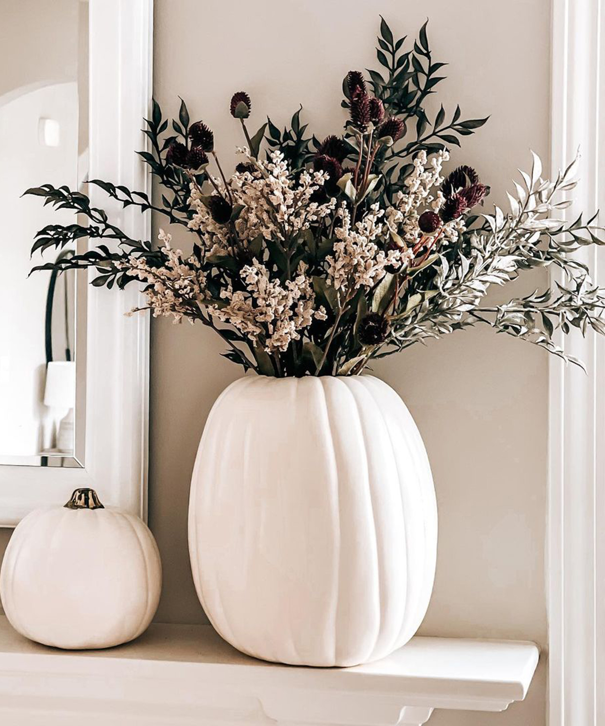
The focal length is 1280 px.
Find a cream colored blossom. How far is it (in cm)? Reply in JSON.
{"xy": [270, 308], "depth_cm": 107.8}
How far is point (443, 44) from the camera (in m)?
1.218
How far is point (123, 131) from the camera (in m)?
1.257
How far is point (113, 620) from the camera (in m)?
1.147
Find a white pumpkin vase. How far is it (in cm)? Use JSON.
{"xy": [313, 519], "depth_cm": 108.5}
